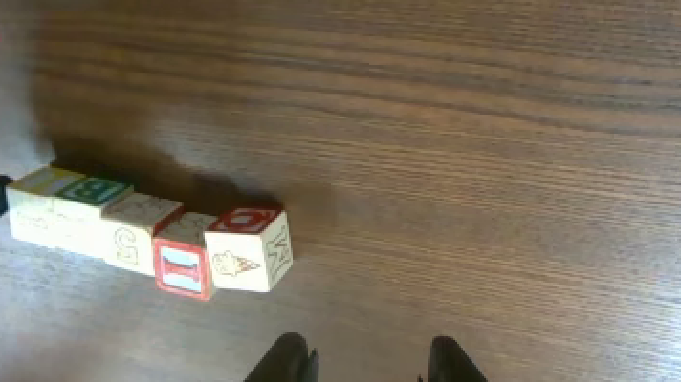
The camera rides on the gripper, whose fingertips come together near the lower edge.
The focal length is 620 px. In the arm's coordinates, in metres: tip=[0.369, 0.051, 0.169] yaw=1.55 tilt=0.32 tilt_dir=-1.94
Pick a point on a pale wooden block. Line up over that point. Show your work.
Pale wooden block: pixel (247, 239)
Spot straight below the gripper: (495, 94)
Offset right in the picture ≈ -0.104 m
Offset up in the picture ≈ -0.069 m
Picture right, in the arm's axes = (cos(yaw), sin(yaw)) = (cos(1.55), sin(1.55)) = (0.021, 1.000)
Picture up, in the arm's axes = (-sin(yaw), cos(yaw)) = (-1.000, 0.021)
Move = offset right × picture right + offset up × picture up = -0.104 × (0.021, 1.000) + (-0.069) × (-1.000, 0.021) = (0.067, -0.105) m
Target = tip + move = (0.369, 0.051) + (0.067, -0.105) = (0.436, -0.054) m
Distance to move = √(0.067² + (-0.105)²) = 0.125 m
Lined up to begin with (within 0.02 m)? 0.125 ≥ 0.02, so no
